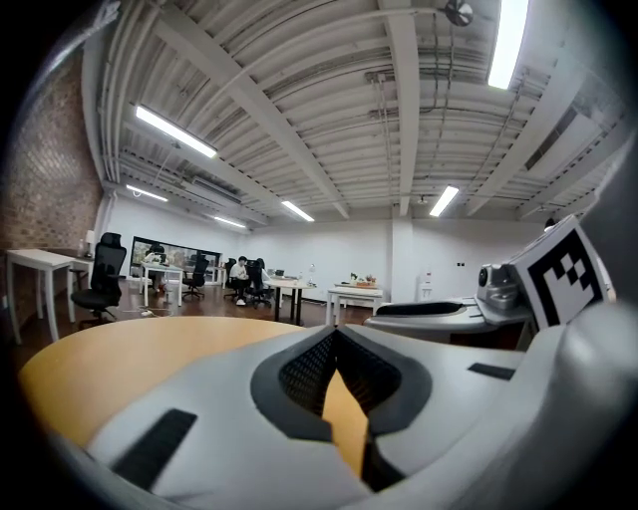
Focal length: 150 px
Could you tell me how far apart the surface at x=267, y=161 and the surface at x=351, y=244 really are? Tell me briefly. About 9.3 ft.
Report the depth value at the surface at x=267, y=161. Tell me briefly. 7.7 ft from the camera.
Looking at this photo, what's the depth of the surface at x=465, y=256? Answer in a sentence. I'd say 10.4 ft.
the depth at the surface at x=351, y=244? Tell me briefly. About 13.4 ft from the camera.
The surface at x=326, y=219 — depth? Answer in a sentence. I'd estimate 14.3 ft.
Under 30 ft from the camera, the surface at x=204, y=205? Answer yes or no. Yes
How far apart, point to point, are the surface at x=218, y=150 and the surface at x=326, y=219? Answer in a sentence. I get 10.3 ft.
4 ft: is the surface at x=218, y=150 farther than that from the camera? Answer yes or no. Yes
